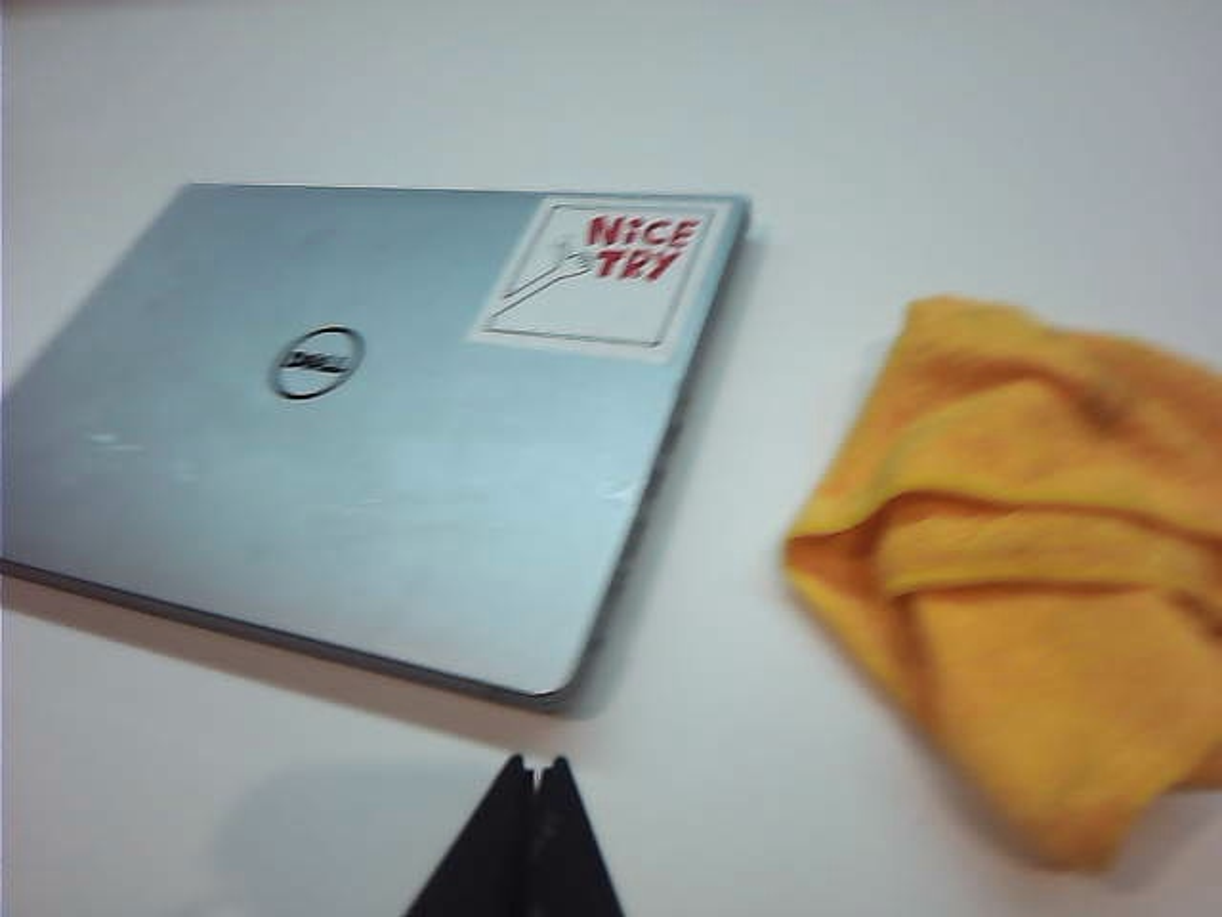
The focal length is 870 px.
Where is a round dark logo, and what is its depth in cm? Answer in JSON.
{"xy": [316, 363], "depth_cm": 37.5}
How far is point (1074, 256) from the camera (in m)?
0.338
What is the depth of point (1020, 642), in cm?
23.6
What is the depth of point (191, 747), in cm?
30.4
